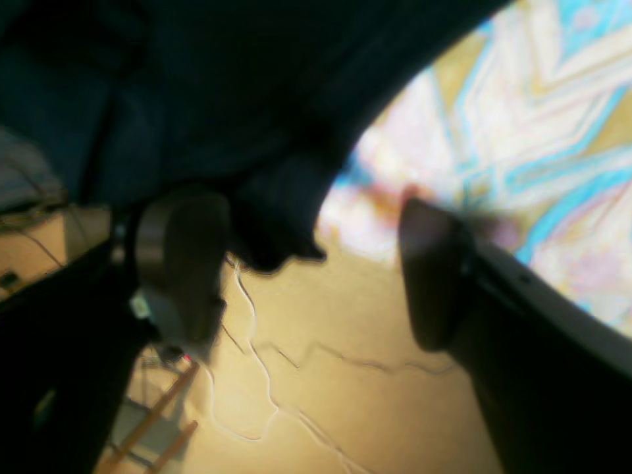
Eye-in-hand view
> Say which is nearer to the lens: the point at (412, 24) or the point at (332, 163).
Of the two, the point at (412, 24) and the point at (332, 163), the one nearest the camera is the point at (412, 24).
> Depth estimate for the point at (401, 130), please. (in centimeters)
The distance between the lens and the point at (401, 130) is 11.3 centimetres.
> Does the point at (347, 21) sit beyond the 4.4 centimetres mark from the camera?
Yes
> In this picture, how far from the camera is the point at (613, 305)? (in centimeters)
The photo places the point at (613, 305) at a depth of 11.7 centimetres.
> How far off is the point at (392, 64) from whoever took this picture? (in centimeters)
The distance from the camera to the point at (392, 64) is 10.6 centimetres.
